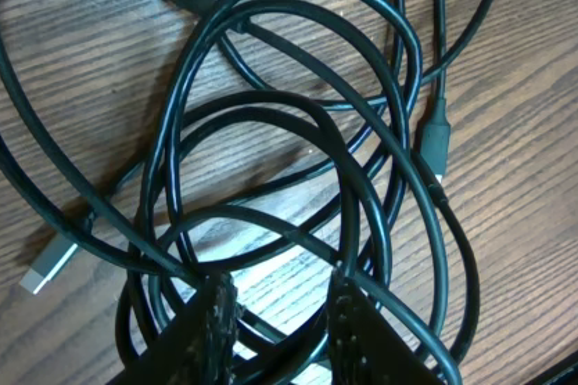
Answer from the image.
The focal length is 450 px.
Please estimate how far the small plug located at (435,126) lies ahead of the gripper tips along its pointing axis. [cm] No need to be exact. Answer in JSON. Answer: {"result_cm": 12}
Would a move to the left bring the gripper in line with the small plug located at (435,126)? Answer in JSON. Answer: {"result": false}
